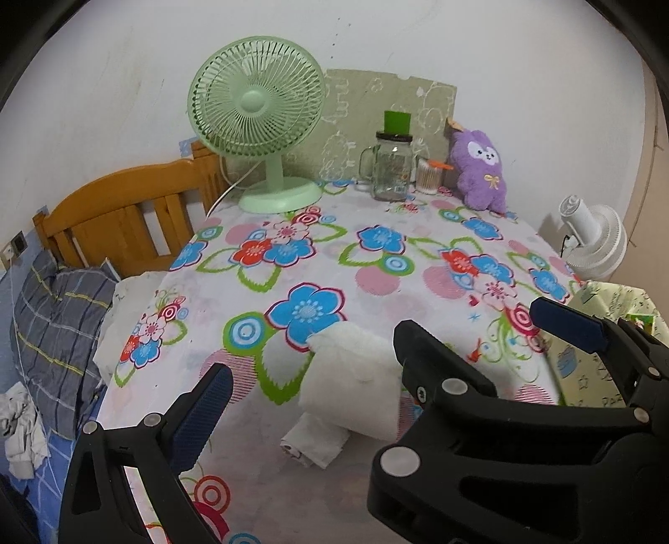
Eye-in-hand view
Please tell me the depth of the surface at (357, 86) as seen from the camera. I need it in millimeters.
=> Around 445 millimeters.
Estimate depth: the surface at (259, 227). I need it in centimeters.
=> That's 41.3 centimeters.
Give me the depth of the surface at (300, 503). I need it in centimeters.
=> Depth: 13.4 centimeters.
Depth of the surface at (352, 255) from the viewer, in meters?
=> 0.351 meters, roughly.
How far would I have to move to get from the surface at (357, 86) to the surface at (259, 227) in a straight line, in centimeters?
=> Straight line: 39.9 centimeters.
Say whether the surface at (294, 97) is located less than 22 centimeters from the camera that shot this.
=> No.
